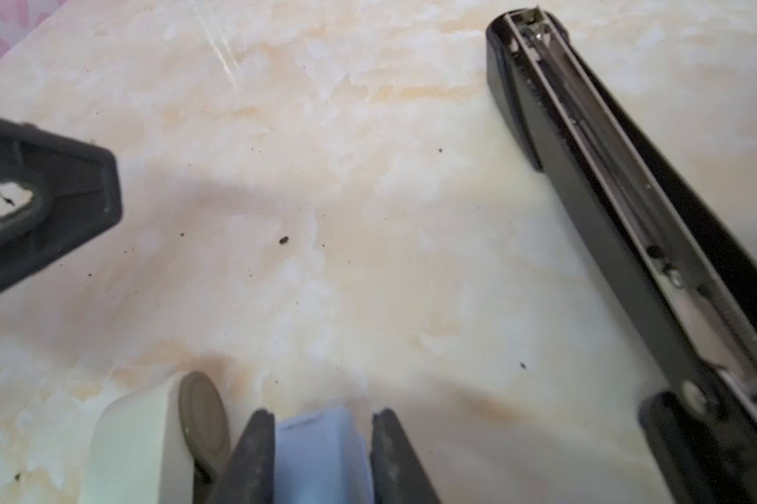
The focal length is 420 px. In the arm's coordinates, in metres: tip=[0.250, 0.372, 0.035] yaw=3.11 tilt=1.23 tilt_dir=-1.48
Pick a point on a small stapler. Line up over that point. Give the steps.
Small stapler: at (604, 161)
Spot straight below the gripper: (326, 442)
Gap right in the picture ≈ 0.084 m
Gap up in the picture ≈ 0.060 m
Picture right, in the arm's axes = (cos(yaw), sin(yaw)) = (cos(3.11), sin(3.11)) = (-1.000, 0.032)
Picture up, in the arm's axes = (-sin(yaw), cos(yaw)) = (-0.032, -1.000)
Move = gap right × picture right + gap up × picture up = 0.084 × (-1.000, 0.032) + 0.060 × (-0.032, -1.000) = (-0.086, -0.057) m
Target = tip + move = (0.250, 0.372) + (-0.086, -0.057) = (0.164, 0.315) m
Length of the move = √((-0.086)² + (-0.057)²) = 0.103 m
Lined up to begin with (within 0.02 m)? 0.103 ≥ 0.02, so no
